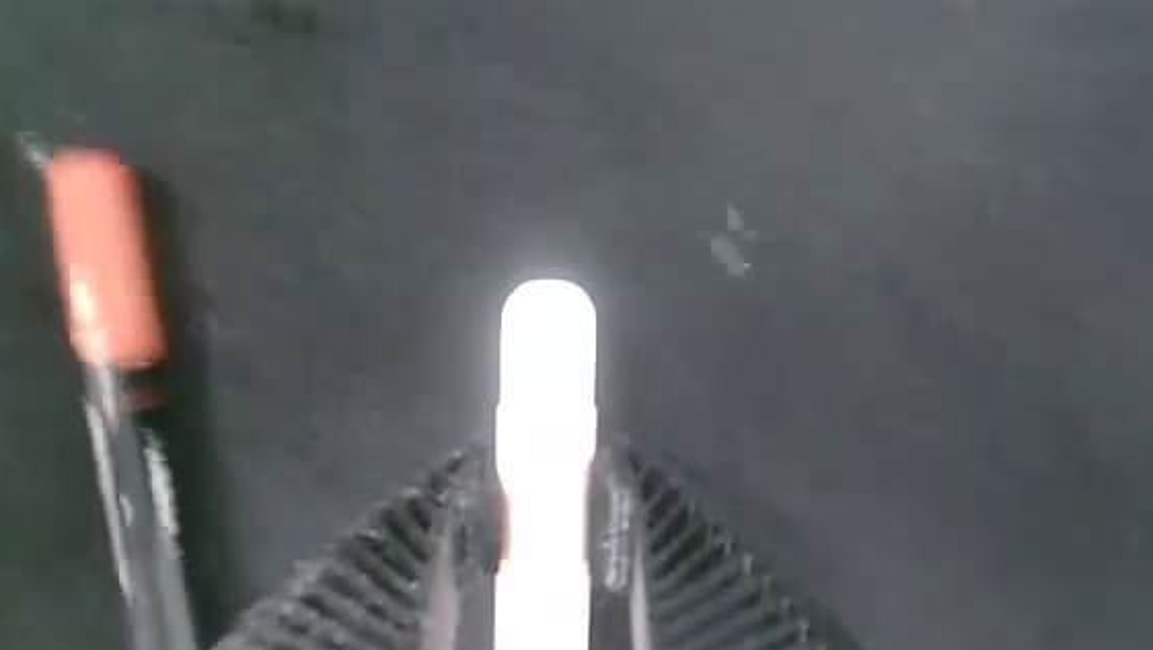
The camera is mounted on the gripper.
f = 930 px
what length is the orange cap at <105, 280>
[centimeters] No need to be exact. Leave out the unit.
3
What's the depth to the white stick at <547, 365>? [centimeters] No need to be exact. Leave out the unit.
12
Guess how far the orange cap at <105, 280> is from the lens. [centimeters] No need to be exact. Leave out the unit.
11
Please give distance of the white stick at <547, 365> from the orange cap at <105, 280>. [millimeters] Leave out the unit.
55
